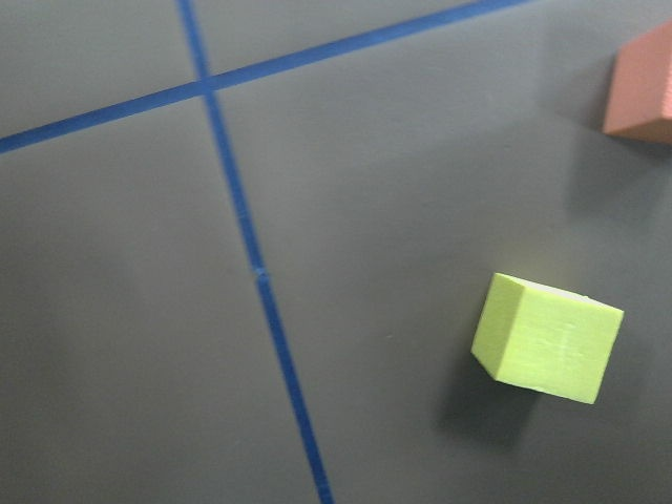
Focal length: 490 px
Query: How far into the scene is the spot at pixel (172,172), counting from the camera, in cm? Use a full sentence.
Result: The spot at pixel (172,172) lies at roughly 33.6 centimeters from the camera.
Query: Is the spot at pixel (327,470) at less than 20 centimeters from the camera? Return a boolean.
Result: false
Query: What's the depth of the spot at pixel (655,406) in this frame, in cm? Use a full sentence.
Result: The spot at pixel (655,406) sits 35.6 centimeters from the camera.
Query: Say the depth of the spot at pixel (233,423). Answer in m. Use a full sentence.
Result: Seen from the camera, the spot at pixel (233,423) lies at a depth of 0.353 meters.
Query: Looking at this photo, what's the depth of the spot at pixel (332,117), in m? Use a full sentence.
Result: The distance between the lens and the spot at pixel (332,117) is 0.334 meters.
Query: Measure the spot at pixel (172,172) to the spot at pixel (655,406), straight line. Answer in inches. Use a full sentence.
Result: The estimated distance from the spot at pixel (655,406) to the spot at pixel (172,172) is 15.2 inches.
